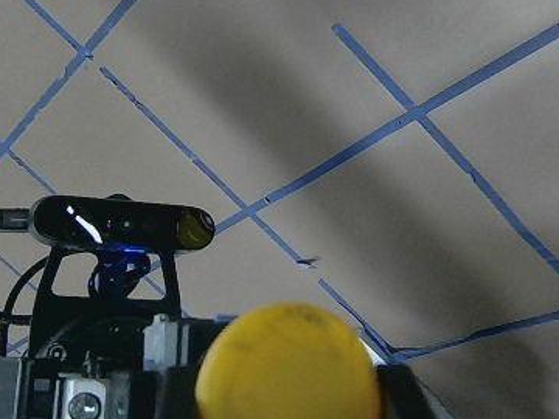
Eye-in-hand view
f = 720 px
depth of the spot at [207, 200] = 31.2 inches
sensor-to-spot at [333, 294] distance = 32.1 inches
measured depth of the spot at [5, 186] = 37.0 inches
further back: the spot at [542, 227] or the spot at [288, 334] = the spot at [542, 227]
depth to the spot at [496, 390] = 32.0 inches
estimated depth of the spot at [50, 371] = 9.8 inches
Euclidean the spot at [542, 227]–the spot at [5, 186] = 26.2 inches
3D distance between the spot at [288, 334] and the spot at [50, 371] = 5.3 inches
